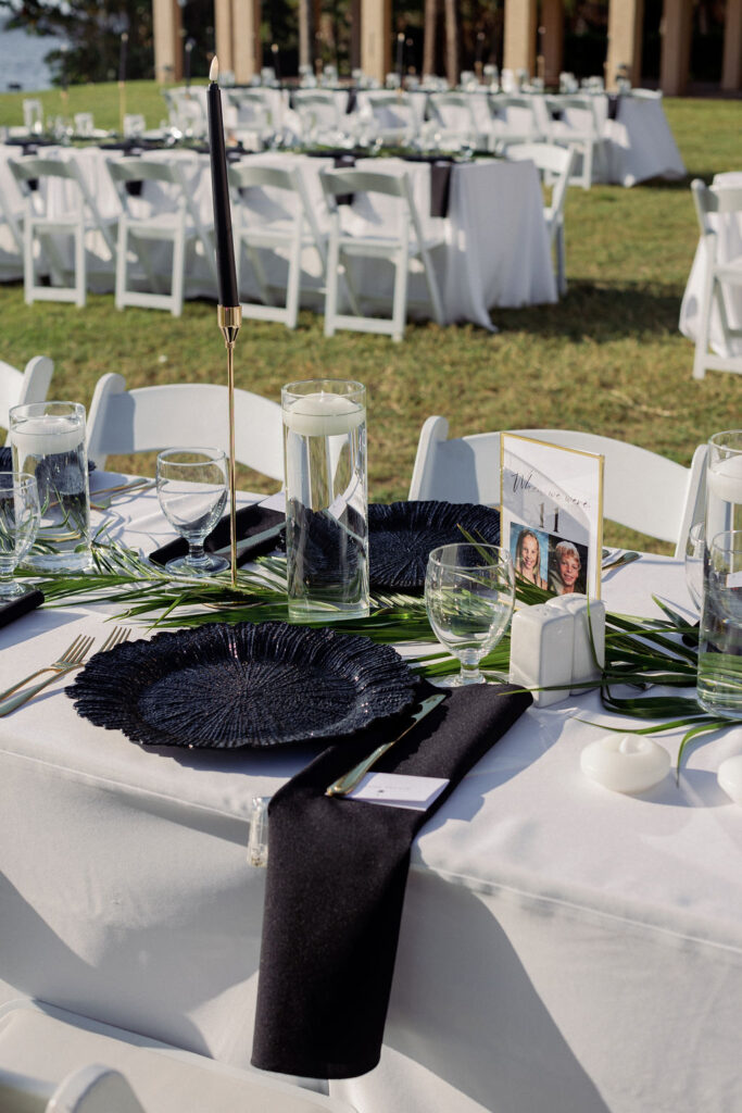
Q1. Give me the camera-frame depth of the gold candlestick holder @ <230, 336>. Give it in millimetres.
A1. 2036

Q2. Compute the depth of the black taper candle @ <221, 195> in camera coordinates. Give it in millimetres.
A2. 1885

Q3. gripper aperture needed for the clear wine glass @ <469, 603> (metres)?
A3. 0.090

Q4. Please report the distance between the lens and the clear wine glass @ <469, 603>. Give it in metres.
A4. 1.858

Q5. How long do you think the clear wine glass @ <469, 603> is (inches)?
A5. 5.6

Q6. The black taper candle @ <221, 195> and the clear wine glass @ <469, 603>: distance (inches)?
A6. 19.5

